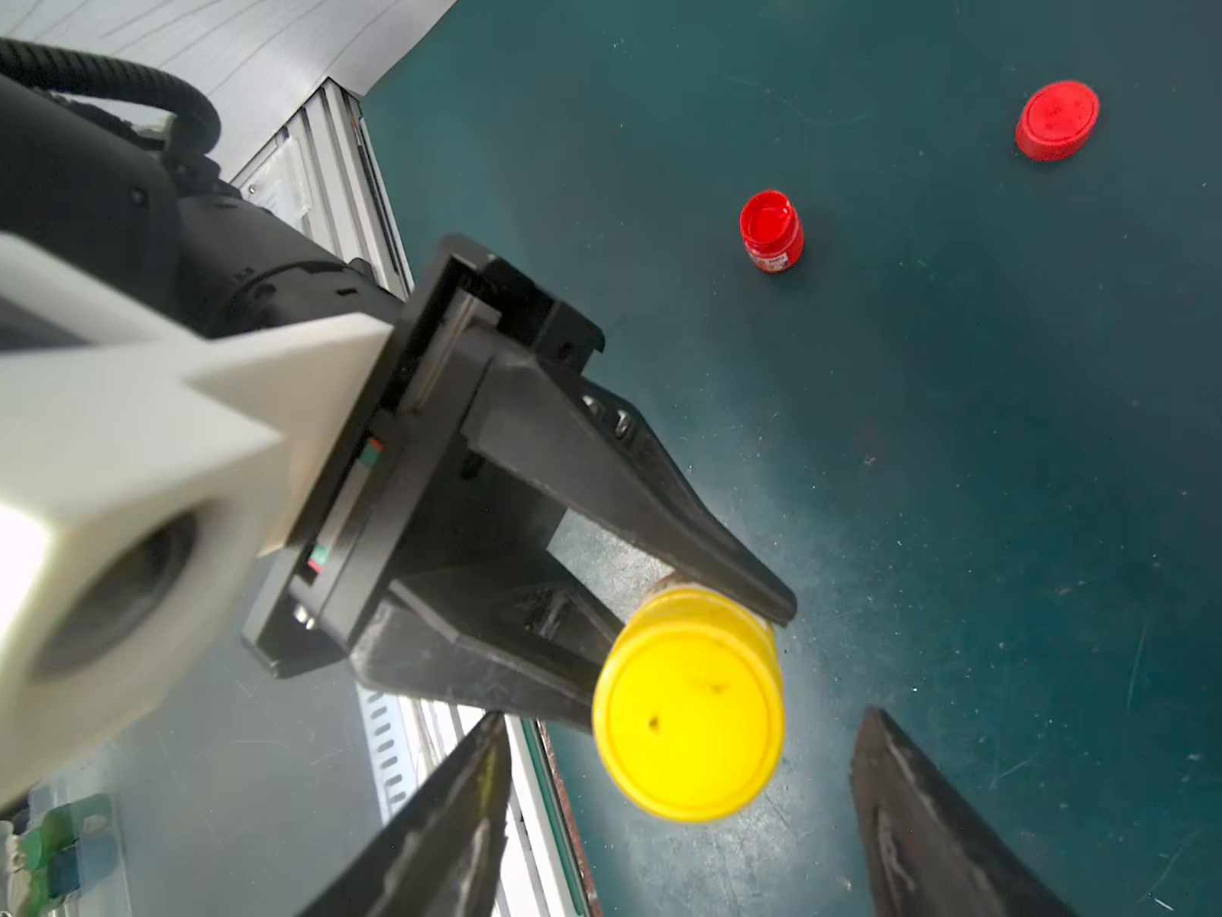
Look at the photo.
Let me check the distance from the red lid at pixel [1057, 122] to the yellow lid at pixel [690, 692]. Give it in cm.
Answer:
32.6 cm
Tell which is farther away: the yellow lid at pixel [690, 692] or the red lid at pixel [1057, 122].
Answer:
the red lid
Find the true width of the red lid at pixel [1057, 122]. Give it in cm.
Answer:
3.4 cm
